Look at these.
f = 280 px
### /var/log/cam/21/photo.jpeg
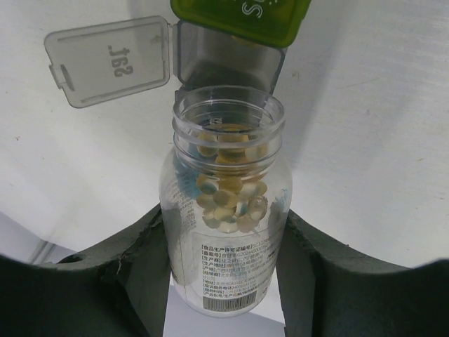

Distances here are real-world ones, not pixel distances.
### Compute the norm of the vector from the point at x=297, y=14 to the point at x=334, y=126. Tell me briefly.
Estimated: 69 mm.

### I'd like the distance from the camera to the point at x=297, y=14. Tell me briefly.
74 mm or so.

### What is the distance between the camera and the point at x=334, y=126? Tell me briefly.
Depth: 132 mm.

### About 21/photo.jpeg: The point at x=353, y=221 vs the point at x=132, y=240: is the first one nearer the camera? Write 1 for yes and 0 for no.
0

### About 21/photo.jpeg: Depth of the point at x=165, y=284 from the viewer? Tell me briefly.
Close to 117 mm.

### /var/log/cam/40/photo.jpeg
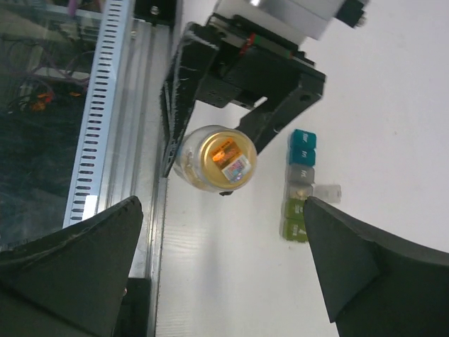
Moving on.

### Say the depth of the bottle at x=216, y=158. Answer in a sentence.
The camera is 169 mm from the bottle at x=216, y=158.

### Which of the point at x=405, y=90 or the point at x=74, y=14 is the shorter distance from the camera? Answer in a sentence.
The point at x=74, y=14 is closest.

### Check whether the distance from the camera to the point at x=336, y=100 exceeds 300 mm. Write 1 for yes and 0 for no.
1

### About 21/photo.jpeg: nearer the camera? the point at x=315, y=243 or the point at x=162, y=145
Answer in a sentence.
Pretty sure it's the point at x=315, y=243.

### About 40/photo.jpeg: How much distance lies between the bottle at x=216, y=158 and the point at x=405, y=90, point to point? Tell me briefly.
Close to 555 mm.

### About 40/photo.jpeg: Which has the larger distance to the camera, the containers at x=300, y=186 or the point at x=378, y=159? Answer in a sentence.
The point at x=378, y=159 lies farther out.

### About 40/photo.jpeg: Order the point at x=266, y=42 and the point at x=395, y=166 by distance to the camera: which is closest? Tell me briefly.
Looks like the point at x=266, y=42.

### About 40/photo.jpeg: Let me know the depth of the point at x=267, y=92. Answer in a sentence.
It's roughly 212 mm from the lens.

